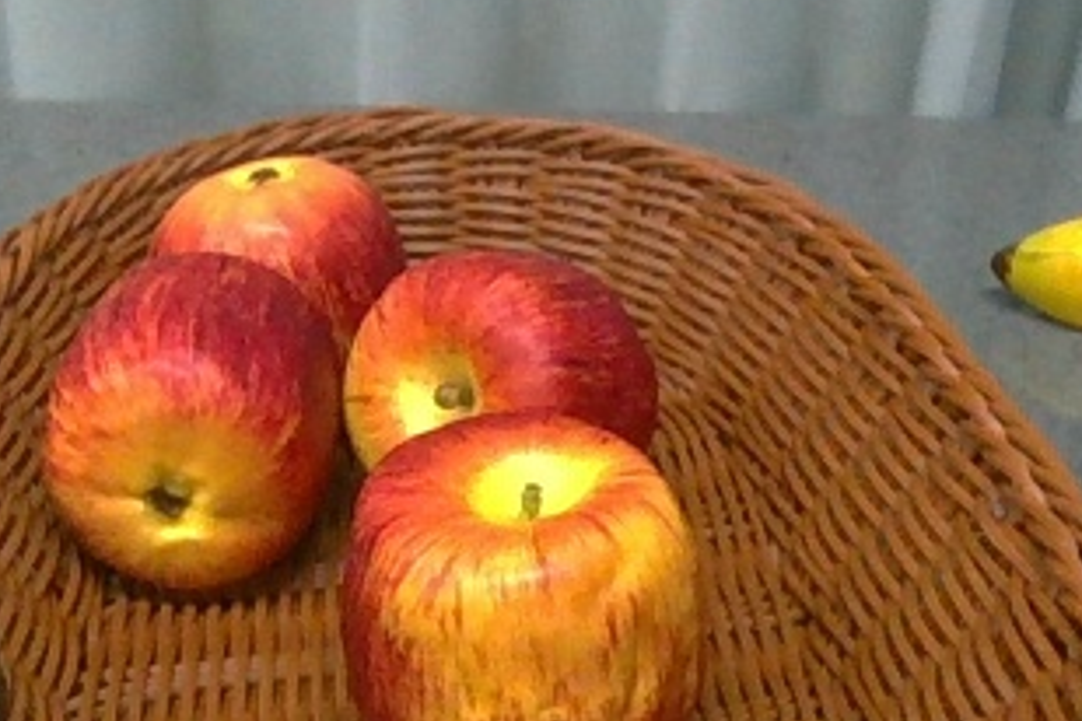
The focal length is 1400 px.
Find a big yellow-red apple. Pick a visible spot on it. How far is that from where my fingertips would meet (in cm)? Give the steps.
Where the fingertips would meet: pixel (563, 650), depth ≈ 10.2 cm
Big yellow-red apple: pixel (519, 610), depth ≈ 23.7 cm
Ahead = object depth − fingertip depth = 23.7 − 10.2 = 13.5 cm
Right of the fingertips ≈ 0.5 cm
Down from the fingertips ≈ 2.2 cm
Distance = √(ahead² + right² + down²) = √(13.5² + 0.5² + 2.2²) = 13.7 cm
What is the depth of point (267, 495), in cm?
30.4
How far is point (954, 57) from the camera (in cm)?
64.0
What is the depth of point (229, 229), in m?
0.35
